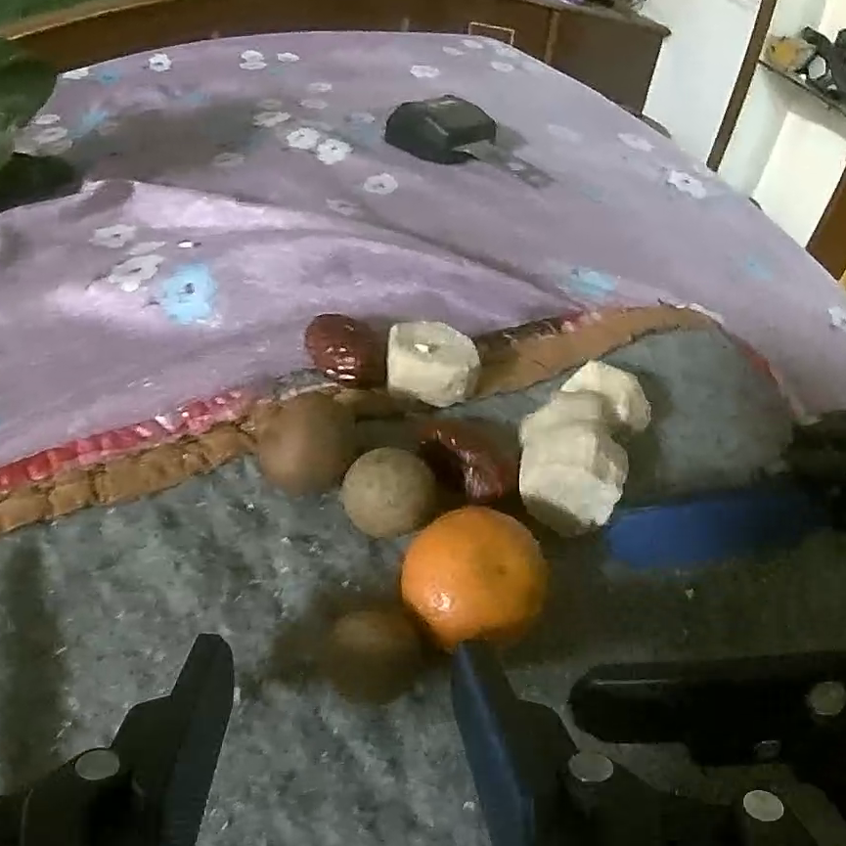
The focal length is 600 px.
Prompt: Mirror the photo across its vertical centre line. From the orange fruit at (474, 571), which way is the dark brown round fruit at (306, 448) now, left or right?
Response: Right.

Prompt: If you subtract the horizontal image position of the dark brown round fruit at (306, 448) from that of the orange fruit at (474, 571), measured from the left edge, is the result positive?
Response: Yes.

